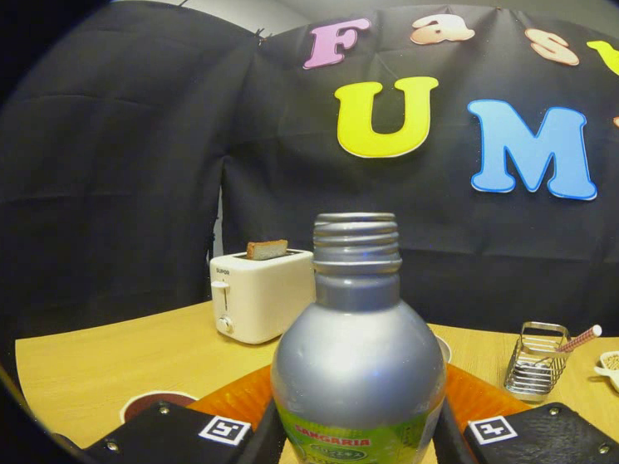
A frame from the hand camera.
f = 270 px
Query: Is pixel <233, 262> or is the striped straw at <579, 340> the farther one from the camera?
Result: pixel <233, 262>
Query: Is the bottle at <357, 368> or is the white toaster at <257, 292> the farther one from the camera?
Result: the white toaster
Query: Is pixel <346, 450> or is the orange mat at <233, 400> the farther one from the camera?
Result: the orange mat at <233, 400>
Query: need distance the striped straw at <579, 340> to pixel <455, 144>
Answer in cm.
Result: about 56.0 cm
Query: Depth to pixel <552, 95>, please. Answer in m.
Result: about 0.393 m
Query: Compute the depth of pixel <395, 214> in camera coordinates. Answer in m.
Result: about 0.643 m
